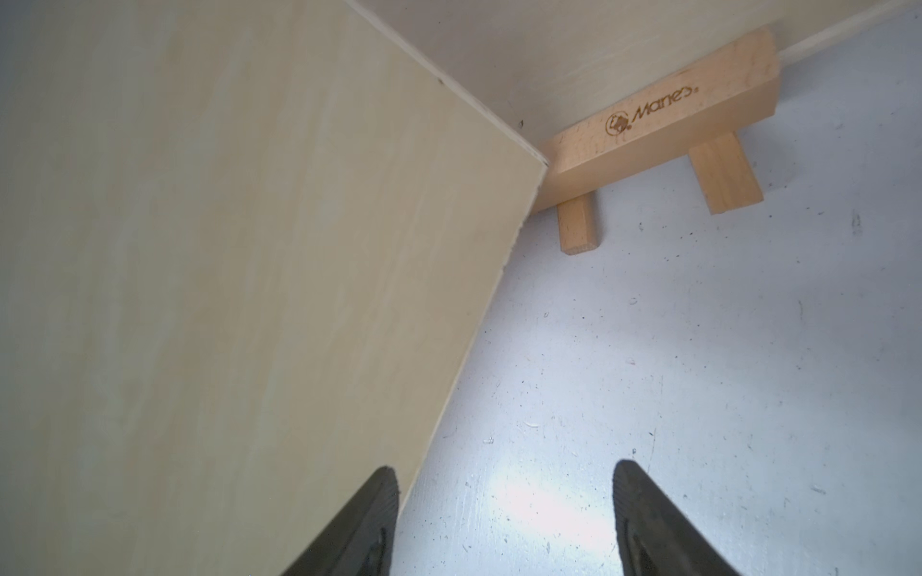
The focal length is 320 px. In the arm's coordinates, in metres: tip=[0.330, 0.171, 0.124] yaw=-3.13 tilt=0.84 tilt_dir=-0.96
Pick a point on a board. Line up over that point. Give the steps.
Board: pixel (267, 198)
Spot straight below the gripper: (588, 425)
Offset right in the image ≈ -0.073 m
Offset up in the image ≈ 0.087 m
Image right, in the arm's axes = (cos(yaw), sin(yaw)) = (cos(-3.13), sin(-3.13)) = (-1.000, -0.012)
Image up, in the arm's axes = (-sin(yaw), cos(yaw)) = (0.012, -1.000)
Move = offset right × image right + offset up × image up = -0.073 × (-1.000, -0.012) + 0.087 × (0.012, -1.000) = (0.074, -0.086) m
New position = tip + move = (0.330, 0.171) + (0.074, -0.086) = (0.404, 0.085) m
Distance to move = √(0.074² + (-0.086)²) = 0.113 m
Lined up before the move (within 0.02 m)? 0.113 ≥ 0.02, so no
